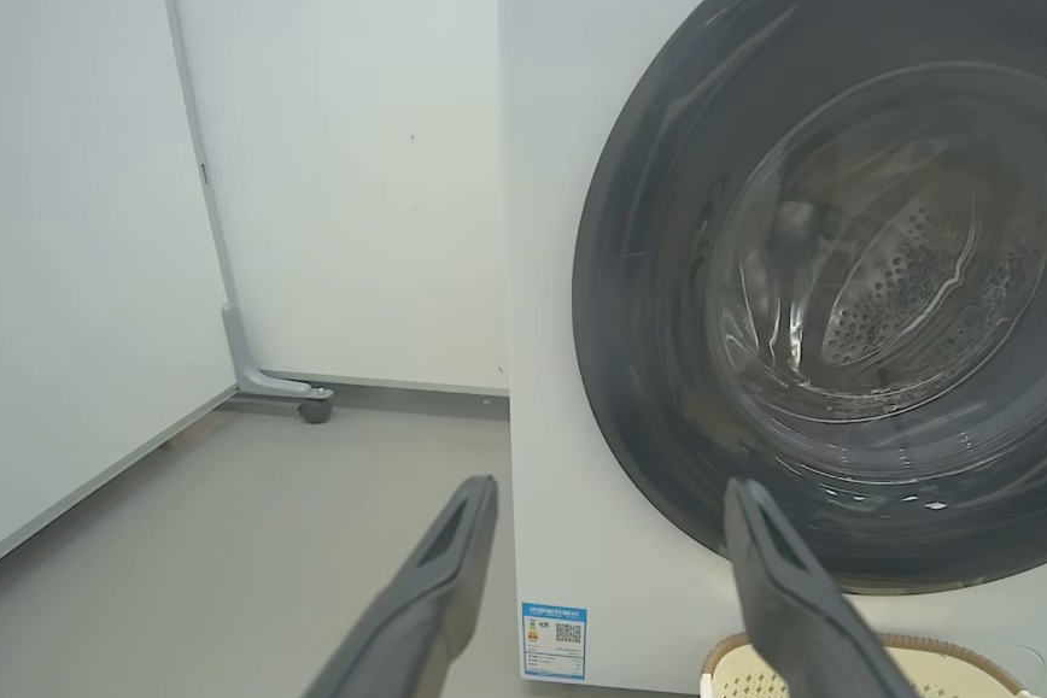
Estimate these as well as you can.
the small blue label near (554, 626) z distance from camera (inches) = 22.9
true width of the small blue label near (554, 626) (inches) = 2.5
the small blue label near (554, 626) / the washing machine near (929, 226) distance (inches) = 18.7
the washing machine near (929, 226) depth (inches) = 17.2
